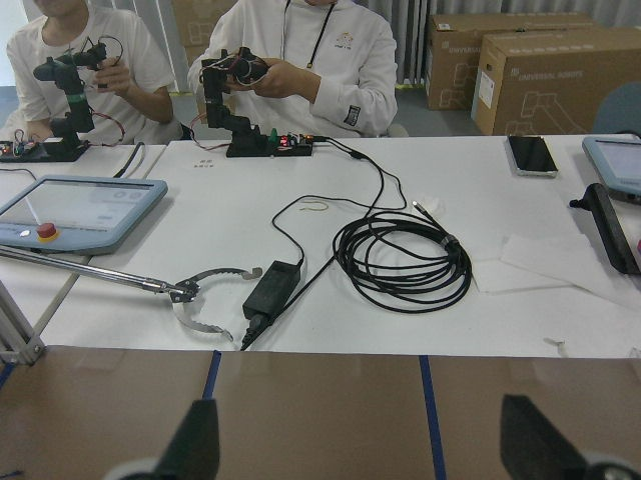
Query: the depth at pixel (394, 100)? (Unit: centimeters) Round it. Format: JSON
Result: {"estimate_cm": 134}
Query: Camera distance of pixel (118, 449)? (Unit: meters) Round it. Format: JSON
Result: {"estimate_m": 0.46}
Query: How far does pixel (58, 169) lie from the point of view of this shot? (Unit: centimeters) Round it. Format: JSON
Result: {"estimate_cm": 105}
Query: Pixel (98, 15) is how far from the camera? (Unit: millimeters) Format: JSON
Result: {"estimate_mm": 1336}
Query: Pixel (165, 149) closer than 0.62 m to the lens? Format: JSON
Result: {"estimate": false}
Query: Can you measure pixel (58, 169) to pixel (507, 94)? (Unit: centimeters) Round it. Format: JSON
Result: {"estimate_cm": 211}
